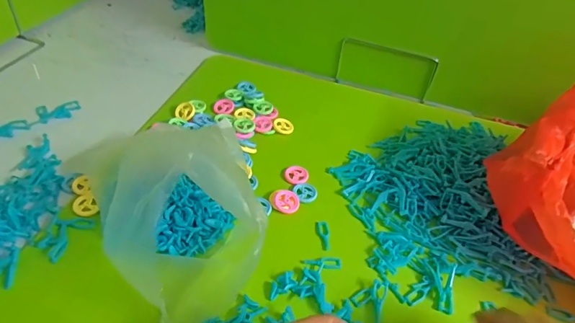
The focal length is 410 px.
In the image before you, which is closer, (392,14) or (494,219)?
(494,219)

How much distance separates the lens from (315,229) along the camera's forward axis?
45.0 cm

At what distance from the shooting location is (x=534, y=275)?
427 mm

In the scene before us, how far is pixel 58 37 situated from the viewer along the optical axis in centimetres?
66.3

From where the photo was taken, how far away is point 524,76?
2.379ft

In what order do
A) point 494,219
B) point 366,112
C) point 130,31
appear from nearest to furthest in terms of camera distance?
1. point 494,219
2. point 366,112
3. point 130,31

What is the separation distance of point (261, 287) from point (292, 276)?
1.29 inches

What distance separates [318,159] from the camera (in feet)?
1.747

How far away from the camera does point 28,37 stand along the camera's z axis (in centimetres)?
64.4

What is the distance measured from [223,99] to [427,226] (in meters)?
0.323

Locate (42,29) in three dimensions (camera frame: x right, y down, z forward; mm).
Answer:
(-396, -212, 657)

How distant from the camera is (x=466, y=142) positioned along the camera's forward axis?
0.537 meters

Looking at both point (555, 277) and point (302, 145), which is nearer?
point (555, 277)

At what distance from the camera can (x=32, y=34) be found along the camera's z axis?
0.647 metres

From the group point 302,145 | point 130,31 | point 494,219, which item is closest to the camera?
point 494,219

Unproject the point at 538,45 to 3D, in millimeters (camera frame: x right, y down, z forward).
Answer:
(434, -200, 704)

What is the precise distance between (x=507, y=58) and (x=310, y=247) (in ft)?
1.795

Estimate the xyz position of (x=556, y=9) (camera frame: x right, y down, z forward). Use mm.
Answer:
(450, -255, 680)

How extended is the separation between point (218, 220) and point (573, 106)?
0.388m

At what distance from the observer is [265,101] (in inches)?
22.87

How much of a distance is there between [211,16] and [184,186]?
342 mm

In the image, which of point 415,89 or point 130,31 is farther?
point 130,31

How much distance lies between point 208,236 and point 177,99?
24.5 cm
